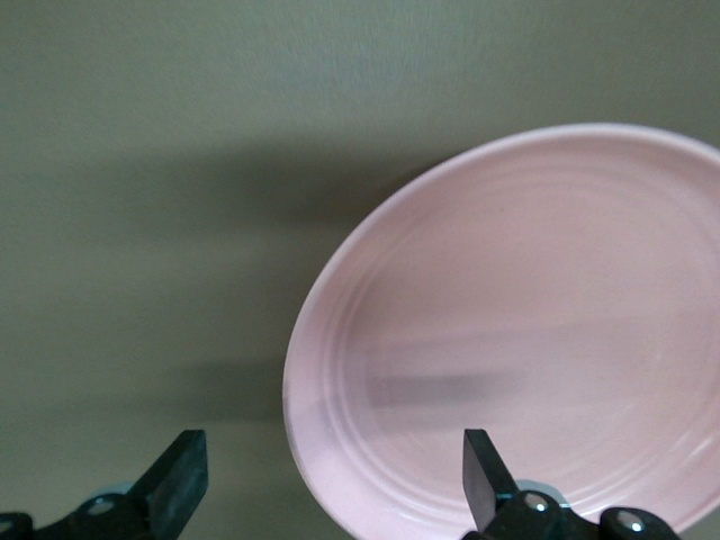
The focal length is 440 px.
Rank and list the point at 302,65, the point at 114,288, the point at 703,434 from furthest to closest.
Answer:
the point at 703,434
the point at 114,288
the point at 302,65

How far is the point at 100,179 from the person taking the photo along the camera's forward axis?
0.153 m

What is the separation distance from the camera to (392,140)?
0.152 metres

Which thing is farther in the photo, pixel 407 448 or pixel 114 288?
pixel 407 448

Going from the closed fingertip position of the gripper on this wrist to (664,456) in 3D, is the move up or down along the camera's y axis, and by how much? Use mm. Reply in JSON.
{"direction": "down", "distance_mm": 20}

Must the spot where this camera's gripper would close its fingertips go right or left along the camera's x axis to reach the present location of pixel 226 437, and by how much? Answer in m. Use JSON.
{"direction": "left", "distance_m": 0.051}

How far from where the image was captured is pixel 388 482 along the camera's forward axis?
19.6 cm

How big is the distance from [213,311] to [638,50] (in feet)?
0.586

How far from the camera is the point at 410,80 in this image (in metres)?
0.146

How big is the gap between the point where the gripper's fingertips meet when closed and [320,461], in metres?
0.020

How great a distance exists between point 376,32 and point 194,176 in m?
0.079

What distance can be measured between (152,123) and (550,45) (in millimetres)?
136

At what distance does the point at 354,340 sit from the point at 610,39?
0.140 metres

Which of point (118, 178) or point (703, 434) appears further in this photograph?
point (703, 434)

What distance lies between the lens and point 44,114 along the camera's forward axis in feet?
0.475

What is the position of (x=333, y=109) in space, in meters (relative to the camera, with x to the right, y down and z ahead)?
(-0.010, -0.056, 0.148)

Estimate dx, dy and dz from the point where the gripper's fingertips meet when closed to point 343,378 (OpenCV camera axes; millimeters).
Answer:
(2, -20, 15)

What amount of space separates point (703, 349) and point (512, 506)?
138mm

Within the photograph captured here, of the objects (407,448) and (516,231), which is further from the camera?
(407,448)

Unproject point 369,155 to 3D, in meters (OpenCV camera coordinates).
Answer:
(0.002, -0.042, 0.154)

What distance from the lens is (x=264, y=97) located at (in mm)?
146

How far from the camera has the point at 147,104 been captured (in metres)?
0.145

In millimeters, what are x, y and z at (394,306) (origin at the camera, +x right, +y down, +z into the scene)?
(12, 13, 173)

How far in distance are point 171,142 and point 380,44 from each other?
0.078 meters

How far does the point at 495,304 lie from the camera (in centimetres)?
17.3

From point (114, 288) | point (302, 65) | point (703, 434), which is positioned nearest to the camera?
point (302, 65)

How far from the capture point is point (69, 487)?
0.200m
